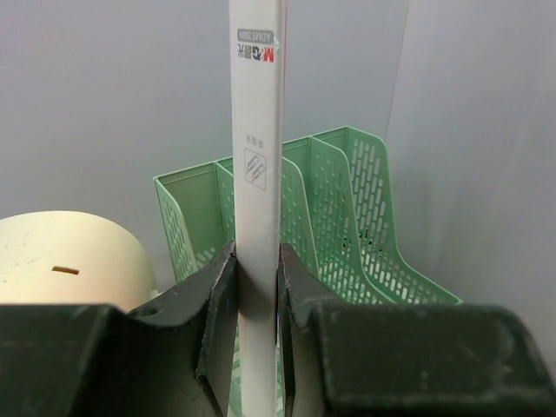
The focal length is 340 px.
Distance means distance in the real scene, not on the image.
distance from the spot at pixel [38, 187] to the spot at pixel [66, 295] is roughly 0.241m
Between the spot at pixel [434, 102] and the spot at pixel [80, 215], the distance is 0.550m.
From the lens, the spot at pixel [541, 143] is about 0.428m away.
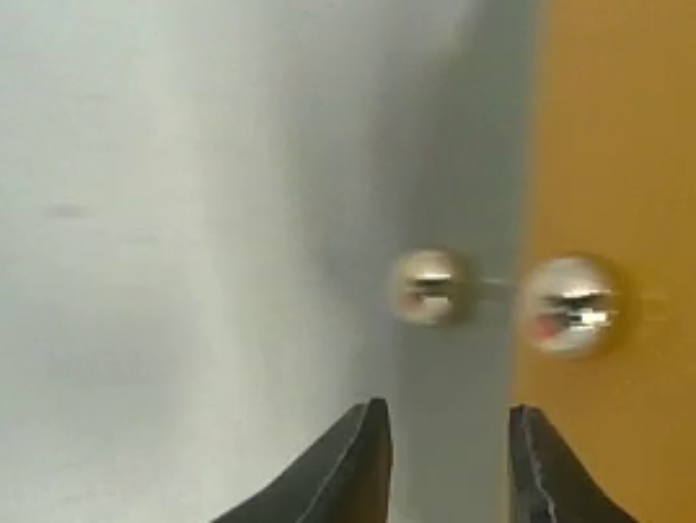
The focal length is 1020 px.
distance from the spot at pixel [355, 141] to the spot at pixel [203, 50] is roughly 0.055m
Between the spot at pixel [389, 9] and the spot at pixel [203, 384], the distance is 0.137m.
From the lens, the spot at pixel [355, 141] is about 0.339m away.
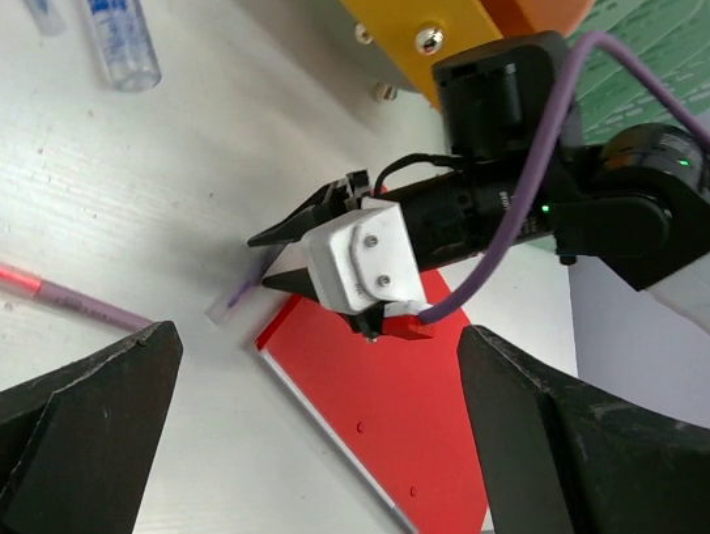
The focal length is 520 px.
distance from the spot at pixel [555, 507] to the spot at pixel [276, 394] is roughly 0.318m
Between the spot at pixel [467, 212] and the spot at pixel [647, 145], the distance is 0.097m.
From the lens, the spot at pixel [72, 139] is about 0.310m away.
